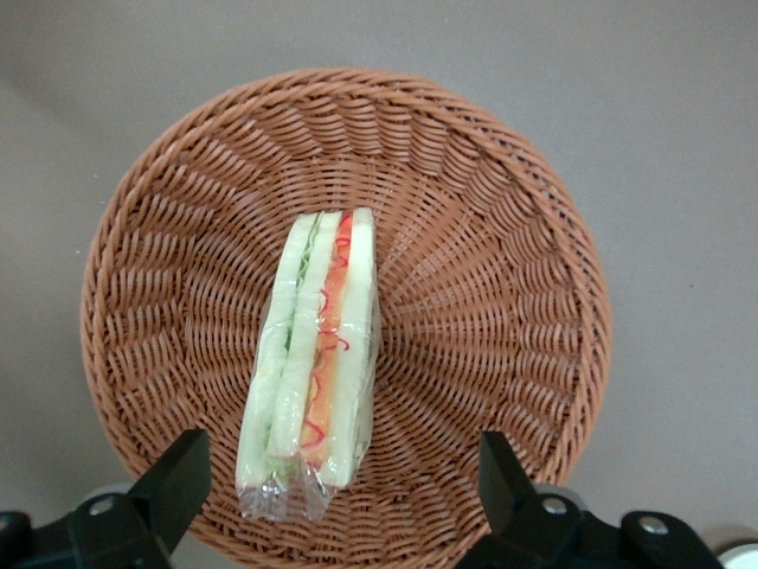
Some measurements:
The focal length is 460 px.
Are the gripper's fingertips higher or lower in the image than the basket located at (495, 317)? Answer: lower
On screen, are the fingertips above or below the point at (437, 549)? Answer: above
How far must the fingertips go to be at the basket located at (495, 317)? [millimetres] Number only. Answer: 151
